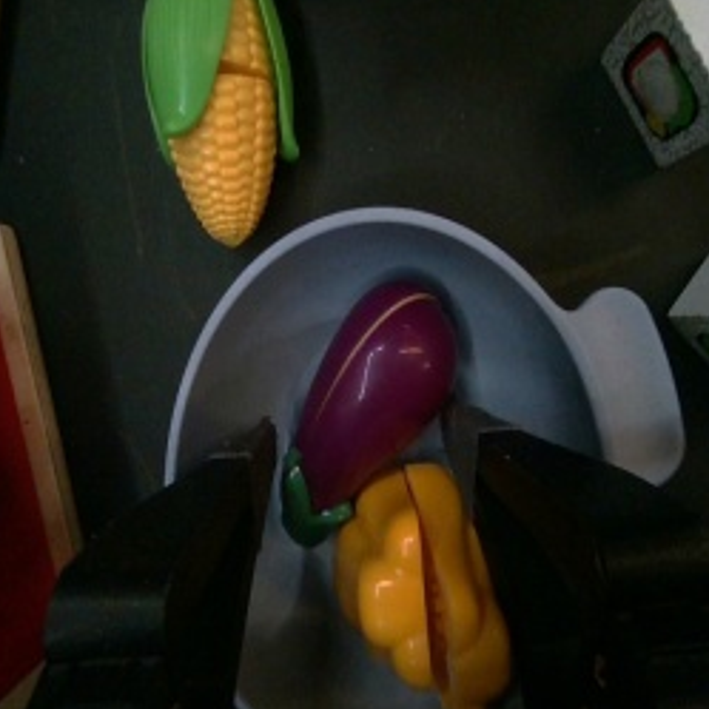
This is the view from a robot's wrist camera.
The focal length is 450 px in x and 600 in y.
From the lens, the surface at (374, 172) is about 16 centimeters away.
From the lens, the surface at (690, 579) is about 7 centimeters away.
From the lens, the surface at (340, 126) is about 16 centimeters away.
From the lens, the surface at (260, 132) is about 14 centimeters away.
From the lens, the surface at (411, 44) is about 16 centimeters away.
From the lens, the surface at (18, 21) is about 18 centimeters away.
